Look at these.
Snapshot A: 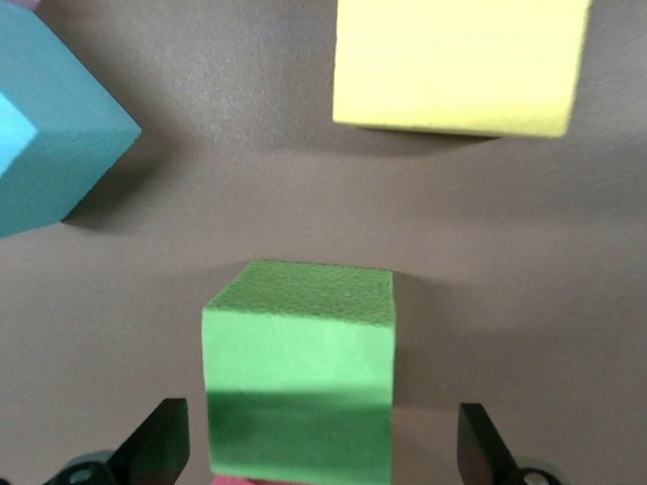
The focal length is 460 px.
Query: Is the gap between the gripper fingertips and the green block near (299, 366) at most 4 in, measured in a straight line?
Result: Yes.
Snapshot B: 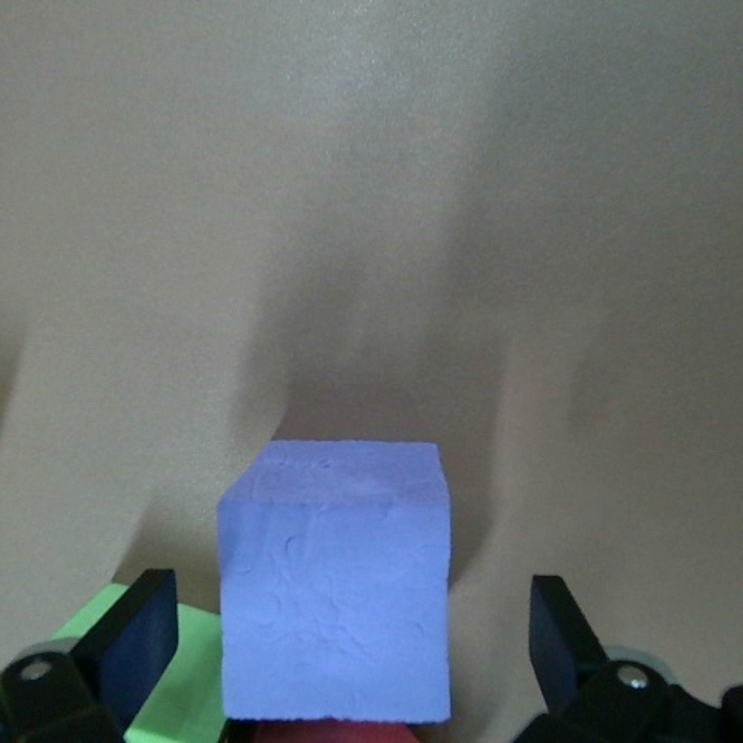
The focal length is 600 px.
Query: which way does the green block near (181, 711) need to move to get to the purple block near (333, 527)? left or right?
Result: Right.
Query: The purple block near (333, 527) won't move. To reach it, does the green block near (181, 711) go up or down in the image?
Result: Up.
